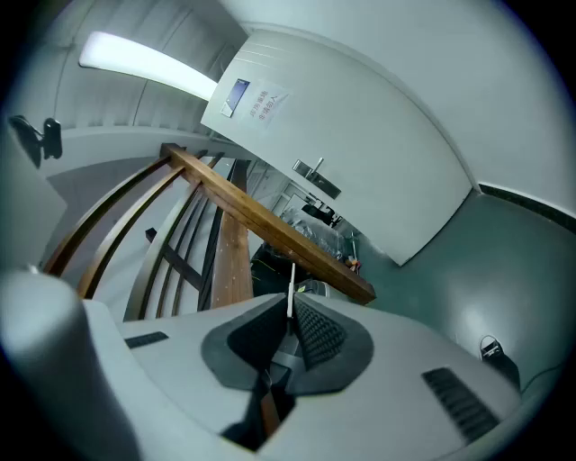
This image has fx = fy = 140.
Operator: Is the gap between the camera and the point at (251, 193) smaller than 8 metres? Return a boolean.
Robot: true
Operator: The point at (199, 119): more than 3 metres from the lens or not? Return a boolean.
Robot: false
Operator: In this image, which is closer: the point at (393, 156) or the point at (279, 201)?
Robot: the point at (393, 156)
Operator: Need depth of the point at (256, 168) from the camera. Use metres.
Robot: 3.41 metres
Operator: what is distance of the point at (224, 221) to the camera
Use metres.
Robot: 0.88 metres
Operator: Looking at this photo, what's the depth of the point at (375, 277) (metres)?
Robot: 1.12 metres
